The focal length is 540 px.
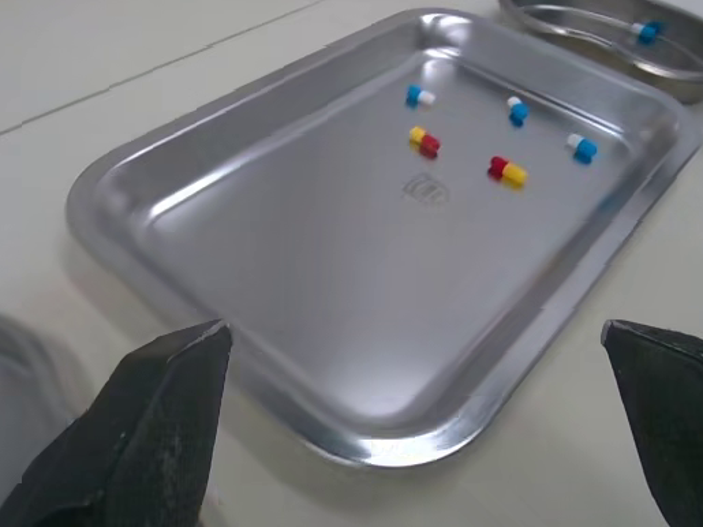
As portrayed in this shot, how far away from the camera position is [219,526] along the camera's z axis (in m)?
0.16

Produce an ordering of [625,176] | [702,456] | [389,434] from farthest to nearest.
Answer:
[625,176] > [389,434] > [702,456]

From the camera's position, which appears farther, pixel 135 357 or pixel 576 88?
pixel 576 88

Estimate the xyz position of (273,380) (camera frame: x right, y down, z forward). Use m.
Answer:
(-0.025, 0.039, 0.177)

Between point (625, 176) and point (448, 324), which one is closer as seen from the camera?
point (448, 324)

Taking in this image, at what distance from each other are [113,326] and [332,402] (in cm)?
9.2

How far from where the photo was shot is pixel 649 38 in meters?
0.42

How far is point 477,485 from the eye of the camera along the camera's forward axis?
18.0 centimetres

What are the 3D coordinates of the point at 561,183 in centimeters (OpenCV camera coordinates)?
(11.8, -4.5, 29.7)

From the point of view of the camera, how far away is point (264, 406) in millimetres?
171

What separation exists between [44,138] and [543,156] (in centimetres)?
28.1

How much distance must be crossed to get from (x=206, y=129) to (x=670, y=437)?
0.25 meters

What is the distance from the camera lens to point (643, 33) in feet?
1.38

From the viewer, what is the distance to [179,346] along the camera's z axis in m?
0.08

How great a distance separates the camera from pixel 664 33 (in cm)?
42.0

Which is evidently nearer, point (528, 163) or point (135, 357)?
point (135, 357)

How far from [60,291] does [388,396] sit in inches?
5.57

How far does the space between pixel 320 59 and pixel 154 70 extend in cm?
11.1

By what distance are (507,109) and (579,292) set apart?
0.561ft

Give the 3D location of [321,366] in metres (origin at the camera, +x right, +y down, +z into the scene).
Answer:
(-0.012, 0.041, 0.210)

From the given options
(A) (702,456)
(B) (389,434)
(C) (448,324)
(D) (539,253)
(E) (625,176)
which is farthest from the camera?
(E) (625,176)

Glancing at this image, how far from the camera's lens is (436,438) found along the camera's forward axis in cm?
16.4

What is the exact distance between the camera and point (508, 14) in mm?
388
